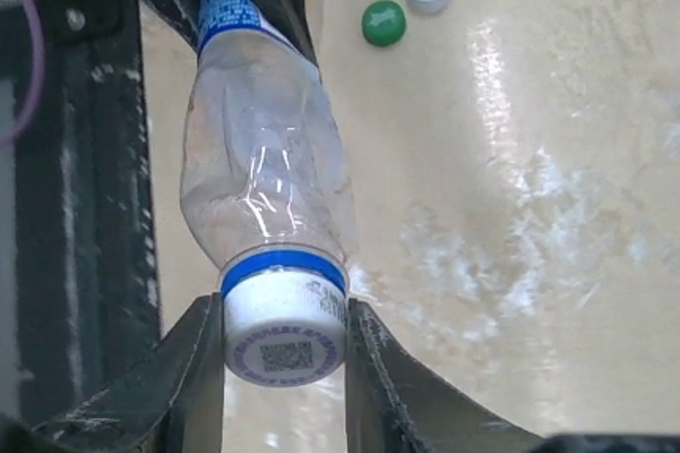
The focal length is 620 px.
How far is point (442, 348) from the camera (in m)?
0.38
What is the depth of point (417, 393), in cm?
8.9
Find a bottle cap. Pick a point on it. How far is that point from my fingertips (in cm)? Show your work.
Where the fingertips would meet: pixel (287, 314), depth ≈ 14.9 cm
Bottle cap: pixel (286, 316), depth ≈ 13.3 cm
Forward = object depth − fingertip depth = 13.3 − 14.9 = -1.6 cm
Right of the fingertips ≈ 0.0 cm
Down from the fingertips ≈ -0.2 cm
Total distance = √(forward² + right² + down²) = √((-1.6)² + 0.0² + (-0.2)²) = 1.6 cm
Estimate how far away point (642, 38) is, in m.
0.39
